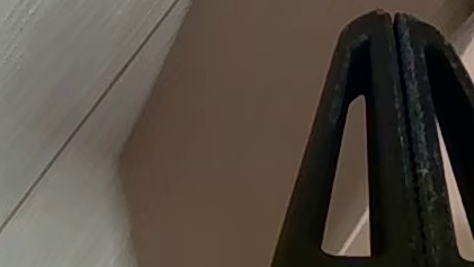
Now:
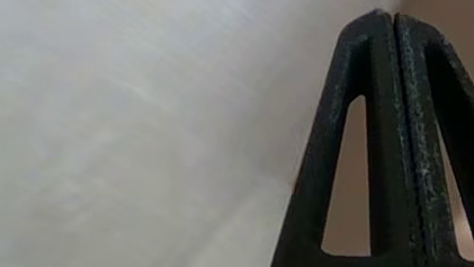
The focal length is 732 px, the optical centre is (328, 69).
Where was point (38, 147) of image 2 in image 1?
out of view
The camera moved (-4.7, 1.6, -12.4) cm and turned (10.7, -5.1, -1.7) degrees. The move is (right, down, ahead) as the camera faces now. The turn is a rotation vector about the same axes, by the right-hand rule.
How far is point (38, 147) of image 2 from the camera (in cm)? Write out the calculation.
Match in image 1: out of view, so can't triangulate
Depth ≈ 32.5 cm
